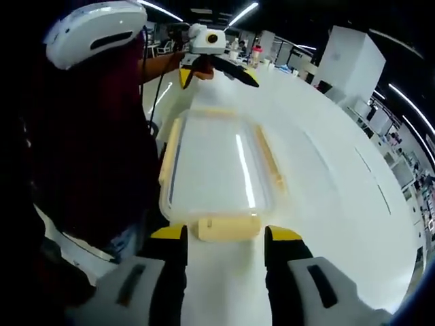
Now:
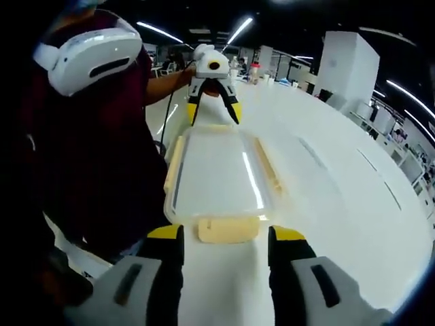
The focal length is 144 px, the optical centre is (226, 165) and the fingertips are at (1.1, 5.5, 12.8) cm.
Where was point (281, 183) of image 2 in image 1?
[282, 178]
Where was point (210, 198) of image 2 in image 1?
[208, 192]
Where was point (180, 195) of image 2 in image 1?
[176, 188]
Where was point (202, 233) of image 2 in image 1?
[202, 232]
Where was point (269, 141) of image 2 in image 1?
[270, 130]
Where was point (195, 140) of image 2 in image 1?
[192, 123]
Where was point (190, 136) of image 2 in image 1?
[187, 120]
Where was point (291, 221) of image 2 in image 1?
[288, 220]
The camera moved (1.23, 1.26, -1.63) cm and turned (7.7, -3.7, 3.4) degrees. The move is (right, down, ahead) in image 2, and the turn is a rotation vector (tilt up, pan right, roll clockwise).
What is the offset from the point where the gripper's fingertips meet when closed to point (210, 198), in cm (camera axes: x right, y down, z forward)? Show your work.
Same point in image 1: (208, 192)
Lens distortion: small
With the camera's turn undone = (208, 192) rotated by (-7.7, 3.7, -3.4) degrees = (219, 213)
Disparity in y = 213 - 198 = 15 px
Pixels from centre = 213 - 165 = 48 px
Depth = (focal length · move down - pixels from centre · move ahead) / disparity = (144 · 1.26 - 48 · (-1.63)) / 15 = (181.44 - (-78.24)) / 15 = 259.68 / 15 = 17.3 cm
Right of the camera ≈ -2.0 cm
Down from the camera ≈ 4.1 cm
From the fingertips = (right, down, depth) - fingertips = (-2.0, 4.1, 17.3) - (1.1, 5.5, 12.8) = (-3.1, -1.4, 4.5) cm
Would closing now pinch that exact spot? no
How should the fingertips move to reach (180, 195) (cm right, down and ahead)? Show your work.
Same point in image 1: (176, 188)
Lens distortion: small
With the camera's turn undone = (176, 188) rotated by (-7.7, 3.7, -3.4) degrees = (187, 210)
Disparity in y = 210 - 195 = 15 px
Pixels from centre = 210 - 165 = 45 px
Depth = (focal length · move down - pixels from centre · move ahead) / disparity = (144 · 1.26 - 45 · (-1.63)) / 15 = (181.44 - (-73.35)) / 15 = 254.79 / 15 = 17.0 cm
Right of the camera ≈ -5.7 cm
Down from the camera ≈ 3.7 cm
From the fingertips = (right, down, depth) - fingertips = (-5.7, 3.7, 17.0) - (1.1, 5.5, 12.8) = (-6.8, -1.8, 4.2) cm
Would closing now pinch that exact spot? no
